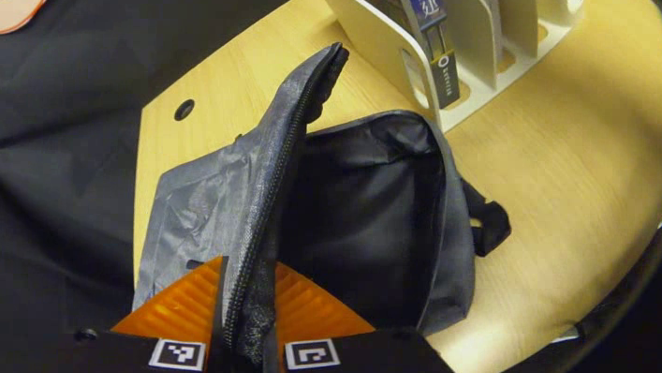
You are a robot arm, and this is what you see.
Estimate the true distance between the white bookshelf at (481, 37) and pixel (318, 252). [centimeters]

29.0 cm.

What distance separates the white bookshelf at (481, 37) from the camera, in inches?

9.8 in.

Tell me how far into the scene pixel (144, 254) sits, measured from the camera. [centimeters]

33.7 cm.

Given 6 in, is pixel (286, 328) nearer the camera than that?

Yes.

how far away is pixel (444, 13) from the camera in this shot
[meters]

0.208 m.

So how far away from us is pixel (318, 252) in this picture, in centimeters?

28.2 cm.

